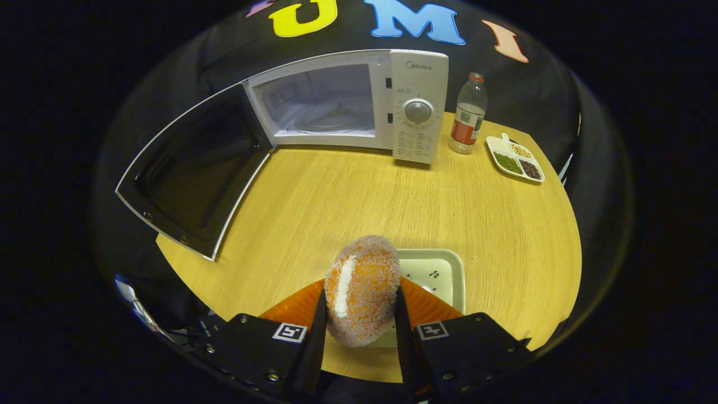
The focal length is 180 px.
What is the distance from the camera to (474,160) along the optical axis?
34.6 centimetres

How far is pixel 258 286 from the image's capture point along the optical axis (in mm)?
221

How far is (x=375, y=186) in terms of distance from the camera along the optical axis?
318mm

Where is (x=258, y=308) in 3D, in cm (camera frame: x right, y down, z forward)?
(-15.3, 17.6, 19.8)

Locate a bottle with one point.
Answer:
[466,115]

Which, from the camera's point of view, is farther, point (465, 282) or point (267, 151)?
point (267, 151)

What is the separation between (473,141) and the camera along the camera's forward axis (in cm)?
32.3

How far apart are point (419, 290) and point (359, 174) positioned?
0.272 meters

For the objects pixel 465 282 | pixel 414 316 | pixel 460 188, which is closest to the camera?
pixel 414 316

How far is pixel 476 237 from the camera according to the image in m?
0.238

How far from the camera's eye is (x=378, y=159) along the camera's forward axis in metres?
0.363

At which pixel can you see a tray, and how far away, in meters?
[443, 269], 0.216 meters

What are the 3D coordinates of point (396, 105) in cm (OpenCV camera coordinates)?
(5.6, -17.7, 23.5)

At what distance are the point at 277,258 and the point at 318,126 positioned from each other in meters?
0.340

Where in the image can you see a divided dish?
(516,162)

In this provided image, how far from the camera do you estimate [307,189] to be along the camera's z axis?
0.328 m

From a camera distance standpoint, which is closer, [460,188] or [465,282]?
[465,282]

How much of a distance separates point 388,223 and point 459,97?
328mm

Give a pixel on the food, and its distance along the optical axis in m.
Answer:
[362, 289], 0.104 m

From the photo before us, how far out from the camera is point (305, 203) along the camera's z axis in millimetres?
308

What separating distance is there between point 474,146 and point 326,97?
465 mm
